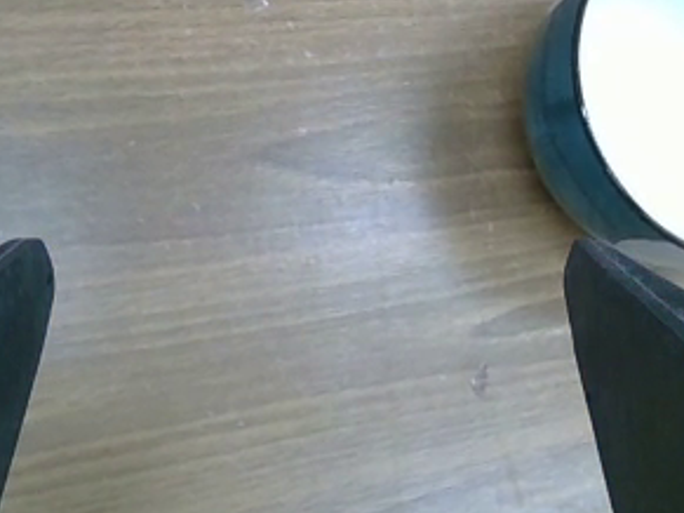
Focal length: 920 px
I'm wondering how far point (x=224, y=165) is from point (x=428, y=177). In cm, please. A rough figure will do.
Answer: 7
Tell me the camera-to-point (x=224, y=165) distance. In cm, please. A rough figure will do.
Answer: 30
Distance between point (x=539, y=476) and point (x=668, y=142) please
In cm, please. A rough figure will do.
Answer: 12
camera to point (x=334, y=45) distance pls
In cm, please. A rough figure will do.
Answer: 32
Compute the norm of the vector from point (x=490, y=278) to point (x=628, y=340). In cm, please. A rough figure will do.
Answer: 20
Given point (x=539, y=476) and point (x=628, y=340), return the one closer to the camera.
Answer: point (x=628, y=340)
